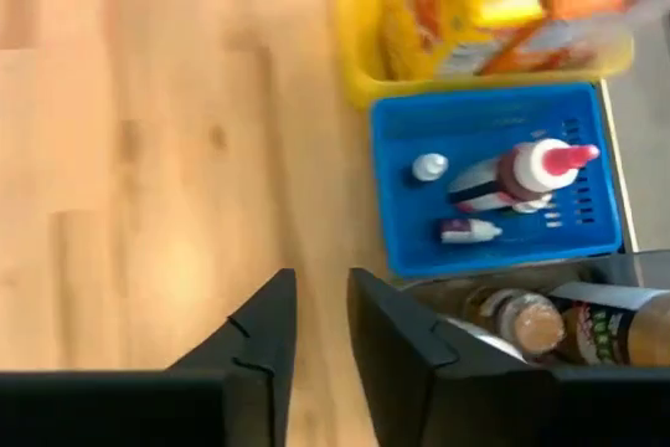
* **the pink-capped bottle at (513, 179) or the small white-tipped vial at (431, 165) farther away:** the small white-tipped vial
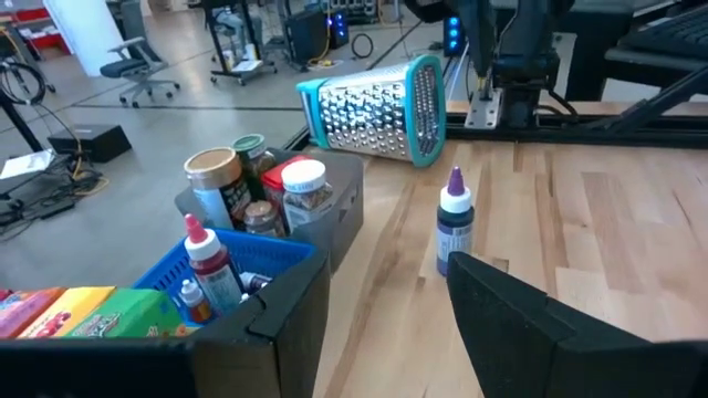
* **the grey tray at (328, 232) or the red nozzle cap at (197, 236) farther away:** the grey tray
